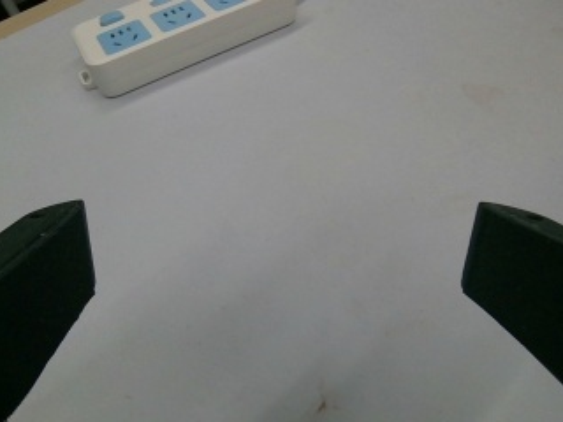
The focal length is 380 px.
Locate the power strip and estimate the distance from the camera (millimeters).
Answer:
[180,41], 263 millimeters

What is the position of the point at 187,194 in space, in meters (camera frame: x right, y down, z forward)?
(-0.053, -0.009, 0.209)

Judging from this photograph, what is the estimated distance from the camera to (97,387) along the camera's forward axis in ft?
0.497

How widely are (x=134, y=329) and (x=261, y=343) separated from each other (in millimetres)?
58

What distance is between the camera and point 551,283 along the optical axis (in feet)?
0.252

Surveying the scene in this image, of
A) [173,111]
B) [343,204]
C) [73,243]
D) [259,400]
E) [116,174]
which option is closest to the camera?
[73,243]

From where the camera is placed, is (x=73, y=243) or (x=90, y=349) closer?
(x=73, y=243)

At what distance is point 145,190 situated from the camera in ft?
0.699

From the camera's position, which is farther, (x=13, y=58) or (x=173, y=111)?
(x=13, y=58)

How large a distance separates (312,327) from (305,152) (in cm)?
10.2

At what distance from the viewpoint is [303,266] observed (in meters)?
0.179

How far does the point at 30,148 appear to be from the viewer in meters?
0.242

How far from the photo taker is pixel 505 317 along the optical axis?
0.286ft

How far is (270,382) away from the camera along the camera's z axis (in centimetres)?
15.0

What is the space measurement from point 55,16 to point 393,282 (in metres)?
0.393

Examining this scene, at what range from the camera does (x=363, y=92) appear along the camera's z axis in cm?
24.8

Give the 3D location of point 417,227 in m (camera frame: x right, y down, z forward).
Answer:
(0.064, 0.008, 0.187)

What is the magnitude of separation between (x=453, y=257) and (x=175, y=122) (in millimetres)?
180
